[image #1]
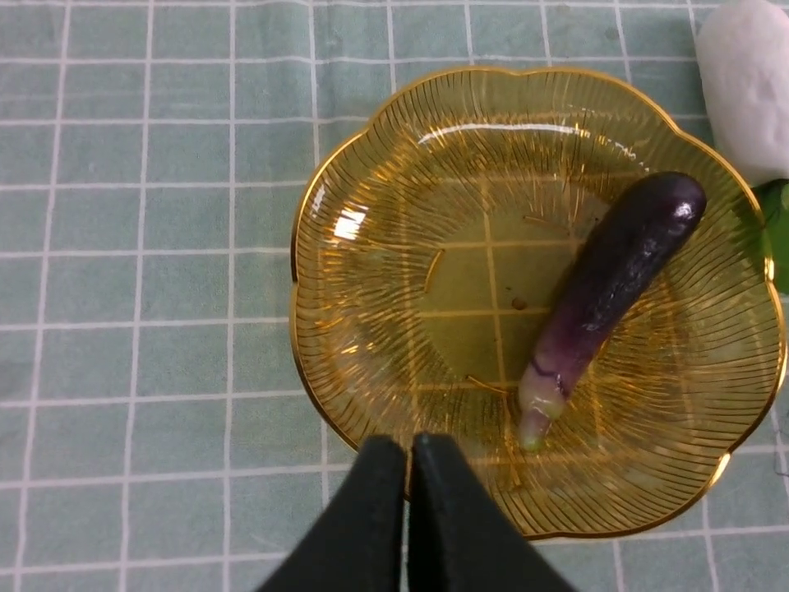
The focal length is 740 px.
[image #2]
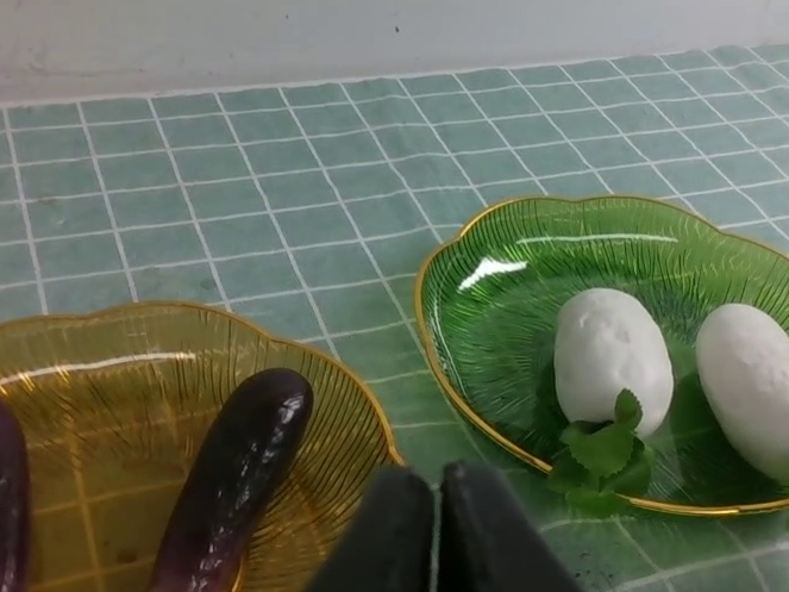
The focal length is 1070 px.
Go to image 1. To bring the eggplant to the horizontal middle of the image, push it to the left.
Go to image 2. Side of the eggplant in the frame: left.
